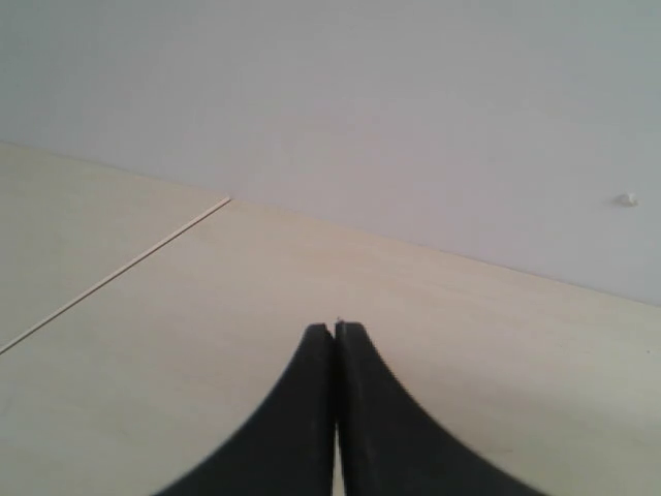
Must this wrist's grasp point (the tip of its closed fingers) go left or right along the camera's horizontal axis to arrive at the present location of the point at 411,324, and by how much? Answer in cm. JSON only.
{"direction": "right", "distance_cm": 8.2}

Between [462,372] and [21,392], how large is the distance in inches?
13.84

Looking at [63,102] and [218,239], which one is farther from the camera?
[63,102]

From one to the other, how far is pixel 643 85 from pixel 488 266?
268 millimetres

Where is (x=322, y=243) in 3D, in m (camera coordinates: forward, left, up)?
(0.658, 0.008, -0.024)

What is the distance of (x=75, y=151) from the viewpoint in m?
0.780

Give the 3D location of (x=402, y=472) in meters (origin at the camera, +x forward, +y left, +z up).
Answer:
(0.062, -0.009, -0.030)

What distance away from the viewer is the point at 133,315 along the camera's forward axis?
466 mm

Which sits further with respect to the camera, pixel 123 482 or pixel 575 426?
pixel 575 426

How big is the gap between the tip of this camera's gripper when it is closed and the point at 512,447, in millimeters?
328

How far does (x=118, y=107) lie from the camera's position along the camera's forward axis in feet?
2.344

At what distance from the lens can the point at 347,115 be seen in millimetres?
622

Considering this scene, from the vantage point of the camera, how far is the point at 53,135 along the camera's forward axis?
77.7 cm

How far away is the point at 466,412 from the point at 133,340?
0.283 meters

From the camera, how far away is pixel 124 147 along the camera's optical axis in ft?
2.458

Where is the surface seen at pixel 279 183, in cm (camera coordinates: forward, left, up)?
(70.2, 6.8, 5.8)

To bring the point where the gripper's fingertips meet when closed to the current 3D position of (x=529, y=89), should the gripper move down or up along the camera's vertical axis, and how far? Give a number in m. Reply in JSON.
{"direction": "up", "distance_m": 0.177}

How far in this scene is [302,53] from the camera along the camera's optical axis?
601 millimetres

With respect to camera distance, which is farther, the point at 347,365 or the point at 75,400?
the point at 75,400

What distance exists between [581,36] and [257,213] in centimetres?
44.0

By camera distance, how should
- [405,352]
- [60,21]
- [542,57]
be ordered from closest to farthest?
[405,352] → [542,57] → [60,21]

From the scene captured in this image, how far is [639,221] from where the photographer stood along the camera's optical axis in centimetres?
58.3

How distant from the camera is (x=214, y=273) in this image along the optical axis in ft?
1.810

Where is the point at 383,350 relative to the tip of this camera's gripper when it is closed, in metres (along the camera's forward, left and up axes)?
(0.350, -0.049, -0.084)

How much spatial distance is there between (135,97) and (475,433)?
0.588 metres

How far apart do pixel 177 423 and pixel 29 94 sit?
0.605 meters

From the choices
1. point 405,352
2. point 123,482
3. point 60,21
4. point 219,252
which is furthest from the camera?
point 60,21
